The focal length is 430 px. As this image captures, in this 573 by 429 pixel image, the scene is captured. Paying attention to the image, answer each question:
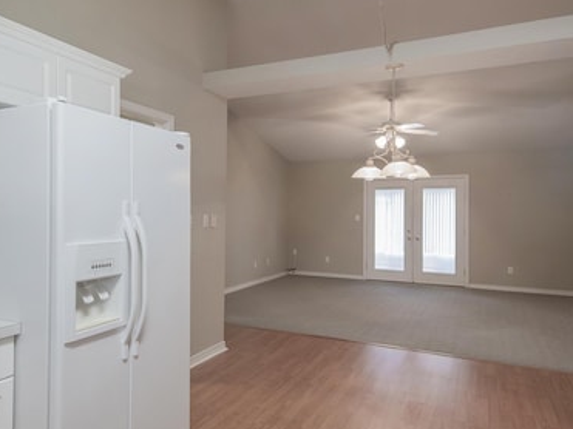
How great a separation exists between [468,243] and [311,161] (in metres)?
3.39

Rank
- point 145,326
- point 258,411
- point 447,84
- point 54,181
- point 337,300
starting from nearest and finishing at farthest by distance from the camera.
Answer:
point 54,181
point 145,326
point 258,411
point 447,84
point 337,300

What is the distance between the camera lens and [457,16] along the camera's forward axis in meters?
4.13

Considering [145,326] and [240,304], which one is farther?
[240,304]

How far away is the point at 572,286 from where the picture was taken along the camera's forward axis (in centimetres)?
744

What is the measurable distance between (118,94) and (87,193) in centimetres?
103

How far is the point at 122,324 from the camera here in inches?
70.0

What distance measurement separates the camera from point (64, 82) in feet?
6.72

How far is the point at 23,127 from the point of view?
5.08 feet

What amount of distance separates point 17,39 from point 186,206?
108 centimetres

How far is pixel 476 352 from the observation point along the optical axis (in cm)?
432

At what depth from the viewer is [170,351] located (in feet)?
6.89

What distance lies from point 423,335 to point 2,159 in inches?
176

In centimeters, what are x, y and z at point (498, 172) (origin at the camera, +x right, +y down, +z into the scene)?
(362, -73, 797)

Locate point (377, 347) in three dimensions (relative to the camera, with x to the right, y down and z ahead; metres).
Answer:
(0.89, 1.35, 4.42)

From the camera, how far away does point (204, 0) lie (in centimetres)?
385

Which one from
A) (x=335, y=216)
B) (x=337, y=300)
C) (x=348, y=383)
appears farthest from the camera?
(x=335, y=216)

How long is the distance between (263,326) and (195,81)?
9.48ft

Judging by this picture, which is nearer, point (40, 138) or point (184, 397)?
point (40, 138)

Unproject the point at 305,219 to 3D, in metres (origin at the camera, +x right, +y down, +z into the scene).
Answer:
(0.35, 0.13, 9.34)

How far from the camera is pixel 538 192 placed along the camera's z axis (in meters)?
7.73

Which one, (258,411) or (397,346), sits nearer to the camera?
(258,411)

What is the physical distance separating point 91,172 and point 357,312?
4.87 meters
